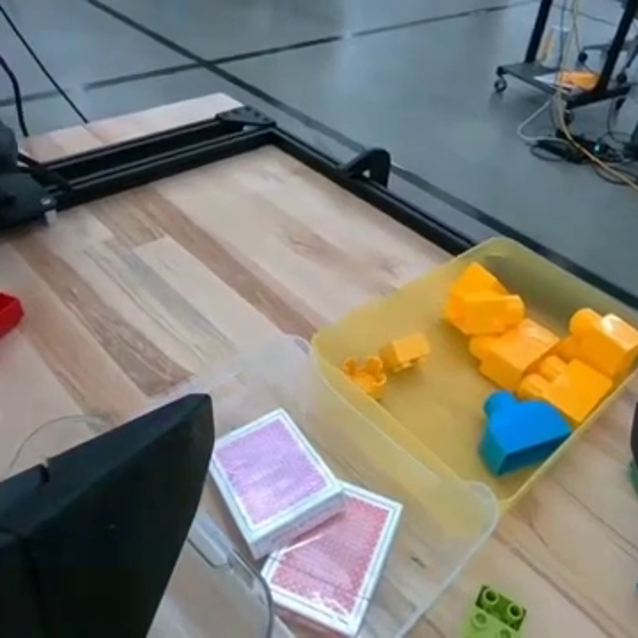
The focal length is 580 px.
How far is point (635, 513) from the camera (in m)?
0.43
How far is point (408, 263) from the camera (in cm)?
63.6
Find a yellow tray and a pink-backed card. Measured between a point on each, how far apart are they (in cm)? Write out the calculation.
Yellow tray: pixel (426, 413), depth ≈ 48.1 cm
Pink-backed card: pixel (323, 573), depth ≈ 34.9 cm
Gap across the image ≈ 10.6 cm
Depth gap = 48.1 − 34.9 = 13.2 cm
Total distance = √(gap across the image² + depth gap²) = √(10.6² + 13.2²) = 16.9 cm
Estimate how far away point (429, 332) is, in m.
0.55
